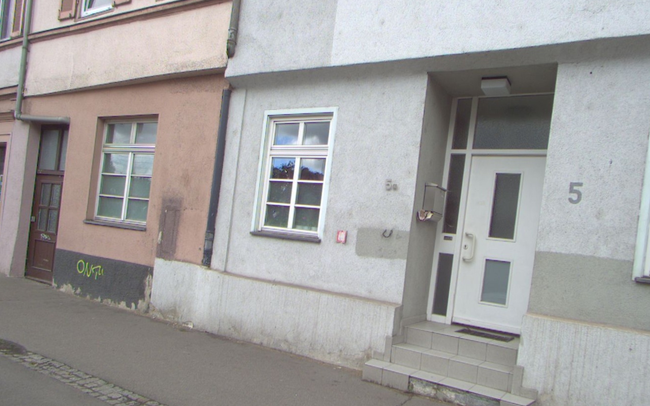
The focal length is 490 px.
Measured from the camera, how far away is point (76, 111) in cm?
917

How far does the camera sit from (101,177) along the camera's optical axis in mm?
8922

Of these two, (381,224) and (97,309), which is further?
(97,309)

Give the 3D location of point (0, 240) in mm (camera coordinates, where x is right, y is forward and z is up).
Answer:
(-6711, 10056, -759)

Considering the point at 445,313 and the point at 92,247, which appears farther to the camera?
the point at 92,247

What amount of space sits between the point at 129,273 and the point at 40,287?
8.10ft

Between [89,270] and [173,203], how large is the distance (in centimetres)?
227

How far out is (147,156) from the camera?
8292 millimetres

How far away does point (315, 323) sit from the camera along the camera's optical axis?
5922 millimetres

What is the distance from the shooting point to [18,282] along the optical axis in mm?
9179

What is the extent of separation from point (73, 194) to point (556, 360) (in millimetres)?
8273

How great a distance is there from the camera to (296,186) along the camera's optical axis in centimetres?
670

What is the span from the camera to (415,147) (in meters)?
5.72

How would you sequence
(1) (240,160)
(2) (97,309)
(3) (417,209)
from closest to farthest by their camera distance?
(3) (417,209)
(1) (240,160)
(2) (97,309)

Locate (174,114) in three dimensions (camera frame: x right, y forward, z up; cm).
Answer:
(-237, 788, 133)

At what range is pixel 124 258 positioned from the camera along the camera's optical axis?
8.06m

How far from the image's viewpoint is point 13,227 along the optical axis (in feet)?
32.3

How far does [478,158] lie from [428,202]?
0.99 m

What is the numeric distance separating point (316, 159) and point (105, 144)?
4.53 m

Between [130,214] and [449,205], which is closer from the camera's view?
[449,205]

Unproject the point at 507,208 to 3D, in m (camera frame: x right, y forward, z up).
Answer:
(2.70, 7.26, -0.08)

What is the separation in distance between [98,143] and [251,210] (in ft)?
12.4

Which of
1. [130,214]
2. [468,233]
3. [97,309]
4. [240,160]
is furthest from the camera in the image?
[130,214]
